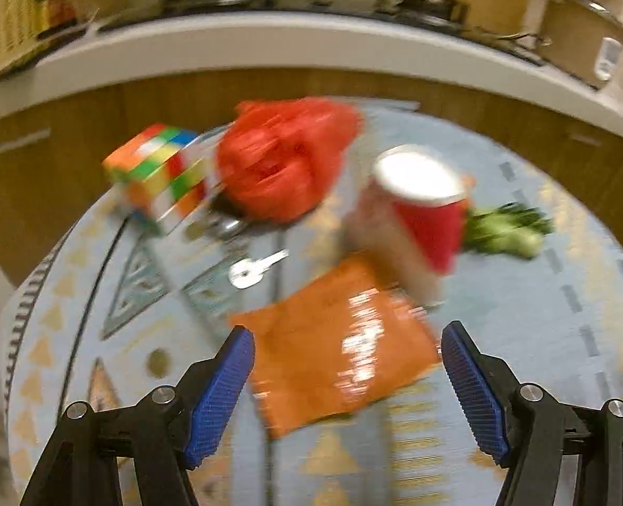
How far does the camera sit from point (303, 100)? 8.1 inches
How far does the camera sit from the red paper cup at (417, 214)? 6.2 inches
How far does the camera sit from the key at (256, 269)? 8.4 inches
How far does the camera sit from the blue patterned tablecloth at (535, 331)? 7.3 inches
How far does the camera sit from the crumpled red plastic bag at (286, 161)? 8.2 inches
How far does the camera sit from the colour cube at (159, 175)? 7.7 inches
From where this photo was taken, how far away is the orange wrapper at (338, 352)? 6.4 inches
